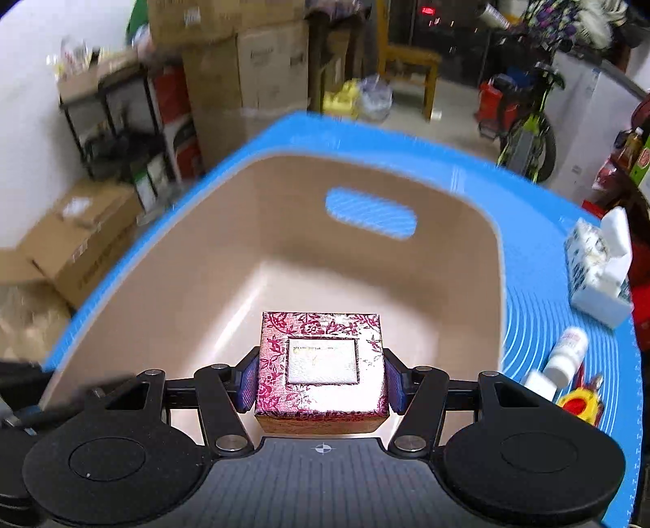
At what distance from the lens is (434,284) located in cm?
25.7

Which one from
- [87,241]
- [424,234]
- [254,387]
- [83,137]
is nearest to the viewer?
[254,387]

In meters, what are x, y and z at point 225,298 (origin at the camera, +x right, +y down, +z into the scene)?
(-0.086, 0.012, 0.260)

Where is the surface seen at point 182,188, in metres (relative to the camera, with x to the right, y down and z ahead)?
(-0.452, -0.311, 0.864)

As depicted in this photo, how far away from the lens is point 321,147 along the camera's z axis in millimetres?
467

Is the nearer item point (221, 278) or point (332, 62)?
point (221, 278)

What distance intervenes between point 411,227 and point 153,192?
0.964 meters

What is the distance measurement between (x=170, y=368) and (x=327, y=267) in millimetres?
174

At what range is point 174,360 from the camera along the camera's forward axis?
0.211m

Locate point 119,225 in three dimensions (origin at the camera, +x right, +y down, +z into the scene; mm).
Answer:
(-619, -184, 760)

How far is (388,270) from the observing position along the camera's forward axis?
0.913 feet

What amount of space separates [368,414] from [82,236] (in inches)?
36.17

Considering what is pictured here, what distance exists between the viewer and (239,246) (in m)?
0.256

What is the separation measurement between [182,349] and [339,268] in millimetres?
165

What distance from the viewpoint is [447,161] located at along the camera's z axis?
0.460m

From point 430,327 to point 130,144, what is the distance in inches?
42.11

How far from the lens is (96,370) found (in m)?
0.137

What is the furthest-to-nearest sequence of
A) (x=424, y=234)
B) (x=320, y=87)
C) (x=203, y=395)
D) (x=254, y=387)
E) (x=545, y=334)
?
(x=320, y=87) > (x=545, y=334) > (x=424, y=234) > (x=254, y=387) > (x=203, y=395)

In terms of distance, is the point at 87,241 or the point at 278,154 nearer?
the point at 278,154

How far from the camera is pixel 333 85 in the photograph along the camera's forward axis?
1.296 m

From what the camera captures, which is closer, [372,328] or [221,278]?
[372,328]

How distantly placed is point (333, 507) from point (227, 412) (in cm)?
3.9

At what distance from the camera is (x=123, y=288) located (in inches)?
5.87
